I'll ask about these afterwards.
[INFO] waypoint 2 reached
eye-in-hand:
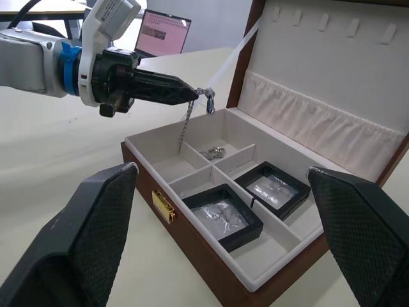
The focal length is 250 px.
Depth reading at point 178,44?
1136 millimeters

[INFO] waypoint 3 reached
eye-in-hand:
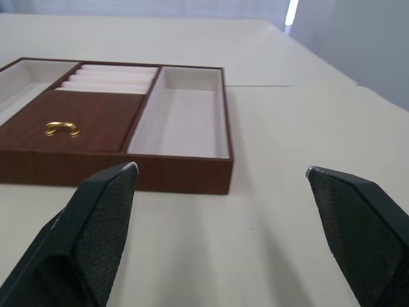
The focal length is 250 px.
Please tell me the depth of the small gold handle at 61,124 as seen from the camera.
163 millimeters

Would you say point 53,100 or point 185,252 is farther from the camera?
point 53,100

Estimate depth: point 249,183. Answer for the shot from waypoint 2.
308 millimeters

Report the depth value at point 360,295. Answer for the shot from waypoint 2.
72 millimeters

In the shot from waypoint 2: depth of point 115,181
79 millimeters

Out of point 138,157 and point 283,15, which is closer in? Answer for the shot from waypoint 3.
point 138,157

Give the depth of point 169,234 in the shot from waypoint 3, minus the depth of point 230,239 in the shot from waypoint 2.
-99 millimeters

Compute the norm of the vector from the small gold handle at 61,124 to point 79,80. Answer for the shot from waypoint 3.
94 millimeters

